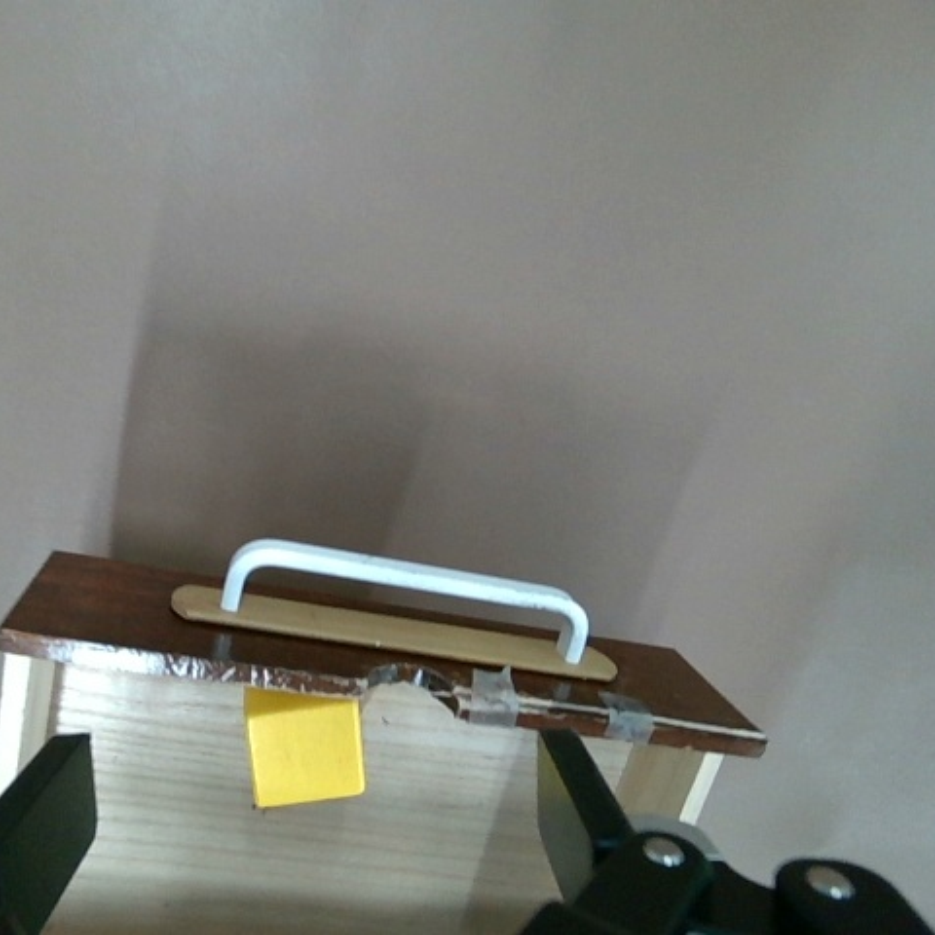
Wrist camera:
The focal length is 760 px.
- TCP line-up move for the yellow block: left by 1.3 cm; down by 7.8 cm
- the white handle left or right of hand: left
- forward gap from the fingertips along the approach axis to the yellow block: 15.0 cm
